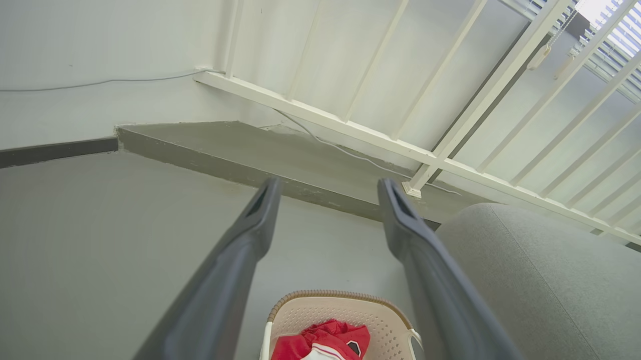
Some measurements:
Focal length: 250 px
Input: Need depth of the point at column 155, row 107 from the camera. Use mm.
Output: Its depth is about 690 mm.
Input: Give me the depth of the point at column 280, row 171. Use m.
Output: About 0.785 m.
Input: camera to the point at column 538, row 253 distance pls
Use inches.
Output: Depth: 19.2 in.
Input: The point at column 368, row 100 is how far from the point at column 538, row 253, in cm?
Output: Best guess: 74.4 cm.
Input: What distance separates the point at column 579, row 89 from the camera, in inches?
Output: Somewhere near 31.2 in.
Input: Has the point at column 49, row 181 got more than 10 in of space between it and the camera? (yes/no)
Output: yes
